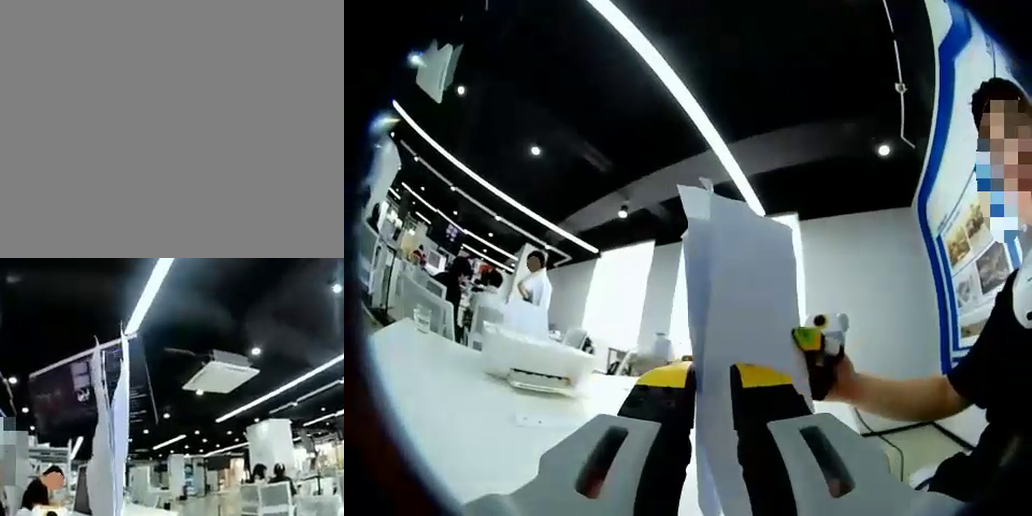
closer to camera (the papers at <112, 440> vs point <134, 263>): papers at <112, 440>
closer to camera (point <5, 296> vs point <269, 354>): point <5, 296>
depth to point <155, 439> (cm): 517
